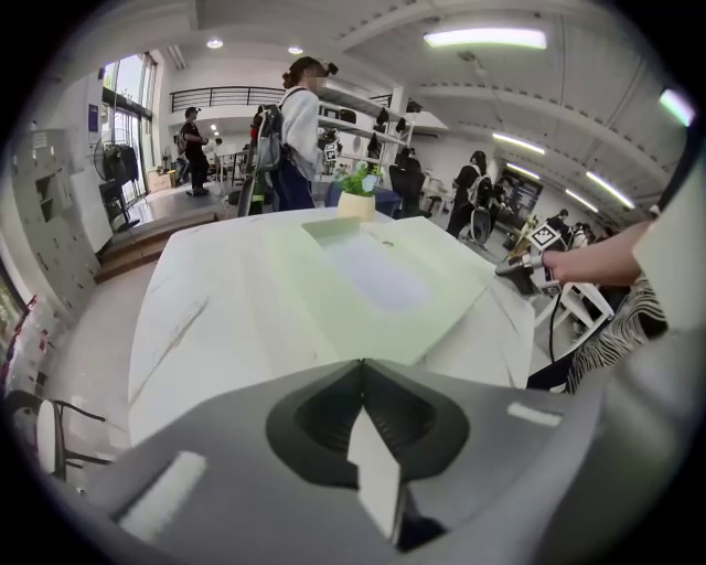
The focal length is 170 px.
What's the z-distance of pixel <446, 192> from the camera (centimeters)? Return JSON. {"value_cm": 278}
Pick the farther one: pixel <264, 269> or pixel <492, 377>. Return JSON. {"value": "pixel <264, 269>"}
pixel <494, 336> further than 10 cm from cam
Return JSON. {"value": true}
